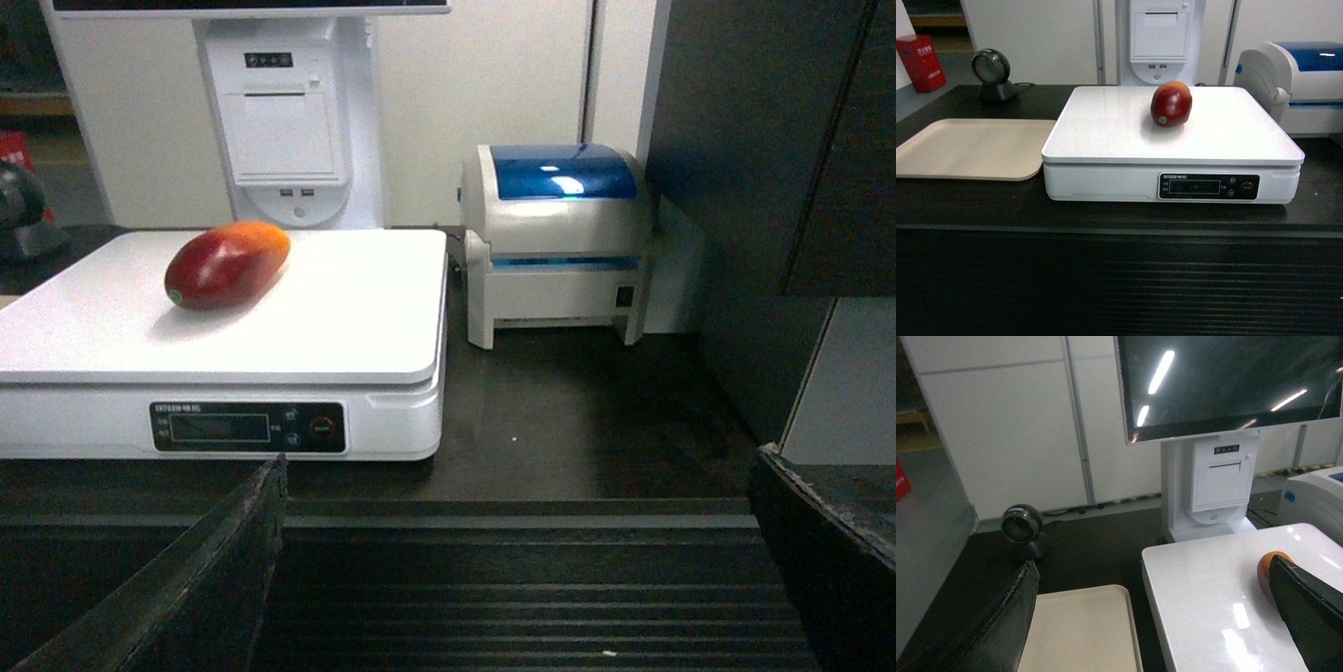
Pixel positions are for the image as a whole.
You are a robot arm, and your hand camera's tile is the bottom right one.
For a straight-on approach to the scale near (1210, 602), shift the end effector 12.0 centimeters to the right and 26.8 centimeters down.
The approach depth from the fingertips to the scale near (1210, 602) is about 22.0 centimeters.
